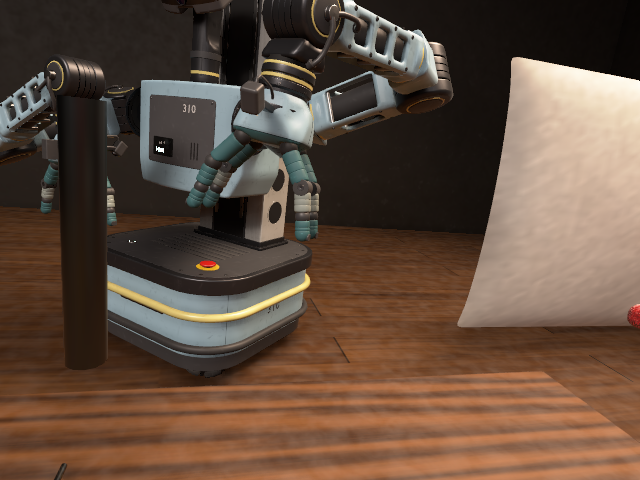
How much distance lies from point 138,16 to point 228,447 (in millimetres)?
2216

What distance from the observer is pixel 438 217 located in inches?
113.38

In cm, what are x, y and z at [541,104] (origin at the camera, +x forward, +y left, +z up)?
(107.0, -55.0, 33.6)

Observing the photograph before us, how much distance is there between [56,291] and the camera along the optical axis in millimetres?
1288

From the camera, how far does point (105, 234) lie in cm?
20.9

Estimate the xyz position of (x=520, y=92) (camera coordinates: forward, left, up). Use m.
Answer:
(1.067, -0.496, 0.365)

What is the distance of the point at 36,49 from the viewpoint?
82.02 inches

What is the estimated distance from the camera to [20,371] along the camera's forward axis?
2.917ft

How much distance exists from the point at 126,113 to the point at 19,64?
159.6 centimetres

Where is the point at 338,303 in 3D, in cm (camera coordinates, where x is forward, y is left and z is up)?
(145.2, -6.2, -21.4)

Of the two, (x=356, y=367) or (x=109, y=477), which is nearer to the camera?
(x=109, y=477)

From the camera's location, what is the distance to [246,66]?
101.8 centimetres

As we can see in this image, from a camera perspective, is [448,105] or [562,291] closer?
[562,291]

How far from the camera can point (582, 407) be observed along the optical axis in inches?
33.90

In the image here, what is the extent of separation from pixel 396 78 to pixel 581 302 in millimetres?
992

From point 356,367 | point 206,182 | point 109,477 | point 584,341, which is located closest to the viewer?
point 206,182

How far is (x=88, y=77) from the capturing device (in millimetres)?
687

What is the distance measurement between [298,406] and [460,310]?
92.9 cm

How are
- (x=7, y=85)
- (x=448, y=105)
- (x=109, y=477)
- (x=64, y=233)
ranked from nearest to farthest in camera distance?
(x=64, y=233)
(x=109, y=477)
(x=7, y=85)
(x=448, y=105)

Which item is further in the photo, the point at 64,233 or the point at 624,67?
the point at 624,67

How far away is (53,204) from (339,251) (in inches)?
60.27

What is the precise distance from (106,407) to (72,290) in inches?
23.61

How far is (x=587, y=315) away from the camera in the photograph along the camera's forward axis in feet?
4.212
